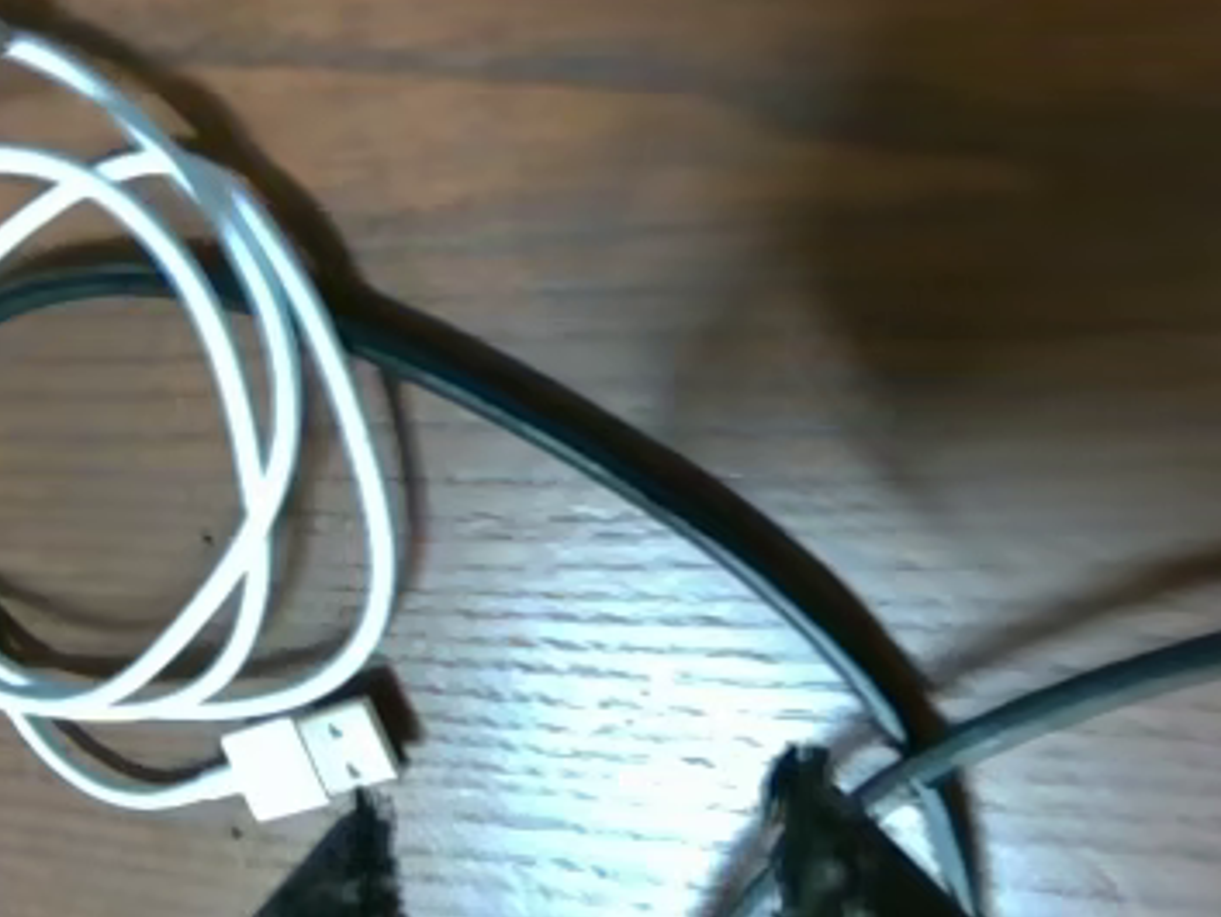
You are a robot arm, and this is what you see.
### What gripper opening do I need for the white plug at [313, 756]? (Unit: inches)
0.5 inches

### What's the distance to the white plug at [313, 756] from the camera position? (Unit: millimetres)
160 millimetres

